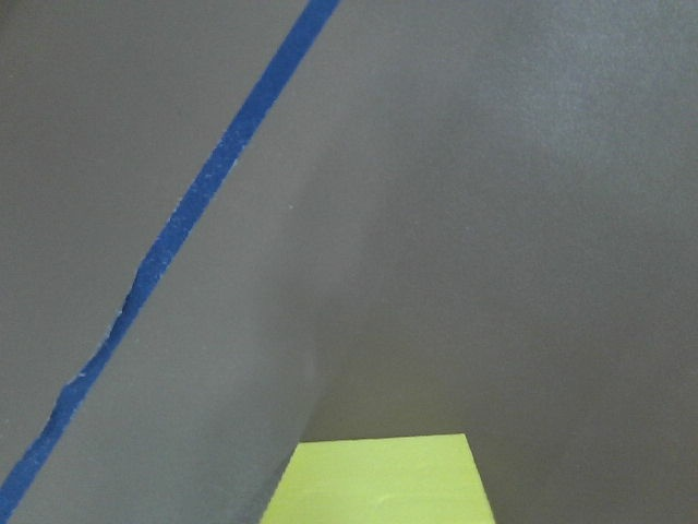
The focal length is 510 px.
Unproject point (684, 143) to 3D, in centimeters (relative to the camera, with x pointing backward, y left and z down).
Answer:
(-17.3, -11.6, -4.1)

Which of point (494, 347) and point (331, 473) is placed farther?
point (494, 347)

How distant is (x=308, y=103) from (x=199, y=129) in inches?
1.66

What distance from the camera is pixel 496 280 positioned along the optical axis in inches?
7.12

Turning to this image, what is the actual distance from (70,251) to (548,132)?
0.603 feet

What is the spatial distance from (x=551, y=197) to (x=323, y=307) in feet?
0.297

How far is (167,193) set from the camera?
191 mm

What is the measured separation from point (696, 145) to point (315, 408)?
0.535 feet

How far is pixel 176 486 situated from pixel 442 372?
4.40 inches

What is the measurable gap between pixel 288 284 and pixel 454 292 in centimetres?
6.1

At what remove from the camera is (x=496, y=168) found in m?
0.179

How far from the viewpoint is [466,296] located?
18.2cm

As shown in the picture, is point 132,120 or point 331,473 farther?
point 132,120

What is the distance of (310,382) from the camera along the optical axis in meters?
0.189

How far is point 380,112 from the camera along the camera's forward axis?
18.3 cm

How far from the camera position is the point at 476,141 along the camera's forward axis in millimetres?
180

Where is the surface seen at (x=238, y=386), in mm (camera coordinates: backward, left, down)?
(-192, 41, 48)

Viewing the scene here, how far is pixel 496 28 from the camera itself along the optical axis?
178mm

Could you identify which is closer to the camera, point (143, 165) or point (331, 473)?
point (331, 473)

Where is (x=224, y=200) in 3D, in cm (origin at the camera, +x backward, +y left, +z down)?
(-18.9, 4.6, -2.3)

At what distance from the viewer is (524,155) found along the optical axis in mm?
178
